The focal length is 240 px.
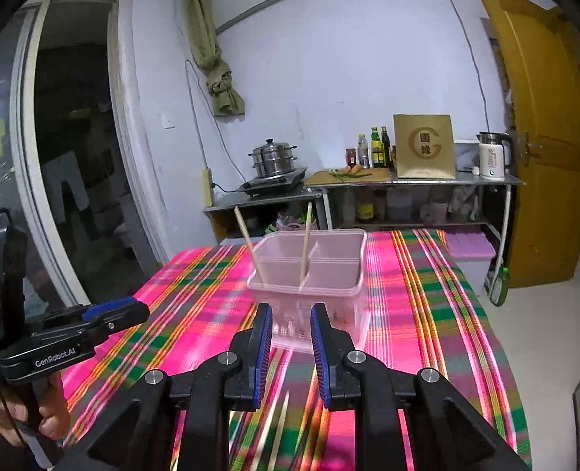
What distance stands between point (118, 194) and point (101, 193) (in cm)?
28.5

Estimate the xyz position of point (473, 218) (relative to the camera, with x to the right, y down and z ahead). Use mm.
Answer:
(1139, -123, 1194)

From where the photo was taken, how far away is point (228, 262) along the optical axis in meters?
0.626

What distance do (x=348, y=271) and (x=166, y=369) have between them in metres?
0.318

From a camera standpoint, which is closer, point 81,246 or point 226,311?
point 226,311

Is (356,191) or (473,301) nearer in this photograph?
(473,301)

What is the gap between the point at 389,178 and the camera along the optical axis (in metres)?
1.077

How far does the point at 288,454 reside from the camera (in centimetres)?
17.2

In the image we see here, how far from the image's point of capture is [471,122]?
109.9cm

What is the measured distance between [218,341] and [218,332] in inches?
0.89

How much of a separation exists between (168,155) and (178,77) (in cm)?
52.8

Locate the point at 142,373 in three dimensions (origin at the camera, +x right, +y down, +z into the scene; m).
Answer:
(-0.246, 0.225, 0.299)

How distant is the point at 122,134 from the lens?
1.026 meters

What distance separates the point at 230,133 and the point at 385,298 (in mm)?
1686

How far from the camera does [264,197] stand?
1302 millimetres

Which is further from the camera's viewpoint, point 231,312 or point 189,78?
point 189,78

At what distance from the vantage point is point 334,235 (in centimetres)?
32.9

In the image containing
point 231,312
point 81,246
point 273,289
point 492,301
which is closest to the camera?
point 273,289

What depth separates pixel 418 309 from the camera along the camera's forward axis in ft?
1.081

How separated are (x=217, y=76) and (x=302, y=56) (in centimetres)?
59.6

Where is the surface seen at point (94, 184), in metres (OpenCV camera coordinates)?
(-2.407, -0.681, 2.230)

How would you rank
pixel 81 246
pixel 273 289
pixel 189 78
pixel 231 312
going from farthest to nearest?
pixel 81 246, pixel 189 78, pixel 231 312, pixel 273 289

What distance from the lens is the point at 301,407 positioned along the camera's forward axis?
0.750ft
